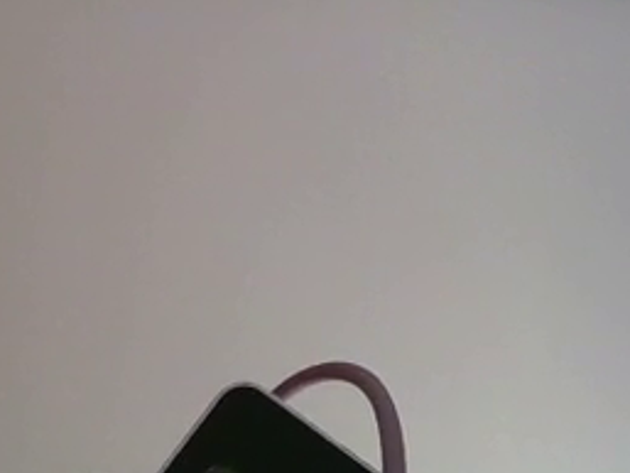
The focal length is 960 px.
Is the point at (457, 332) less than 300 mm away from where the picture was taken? No.
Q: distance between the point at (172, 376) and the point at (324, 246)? About 165 mm.
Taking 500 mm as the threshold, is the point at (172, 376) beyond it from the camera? Yes.
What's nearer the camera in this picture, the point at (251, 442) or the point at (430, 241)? The point at (251, 442).
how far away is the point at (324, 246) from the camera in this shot About 808 mm.
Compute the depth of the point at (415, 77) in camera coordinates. About 853 mm.
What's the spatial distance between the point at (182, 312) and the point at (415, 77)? About 290 mm.
